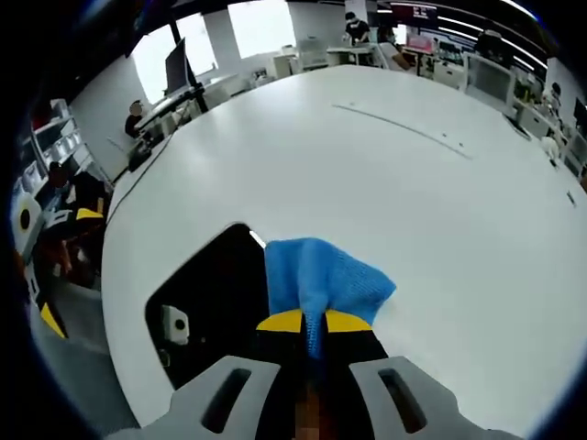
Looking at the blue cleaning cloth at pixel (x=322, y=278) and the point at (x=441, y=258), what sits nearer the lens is the blue cleaning cloth at pixel (x=322, y=278).
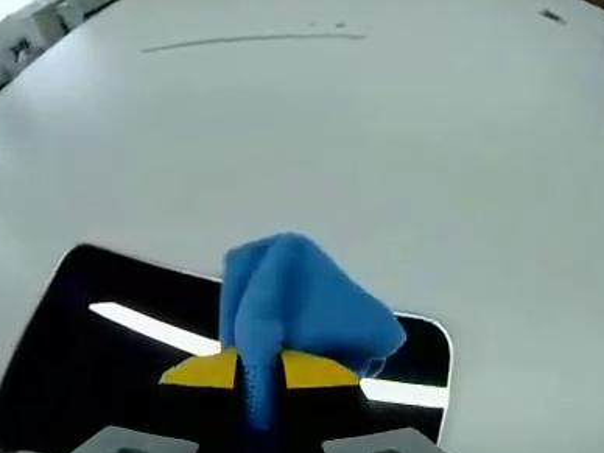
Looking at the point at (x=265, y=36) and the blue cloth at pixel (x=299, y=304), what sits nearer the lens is the blue cloth at pixel (x=299, y=304).
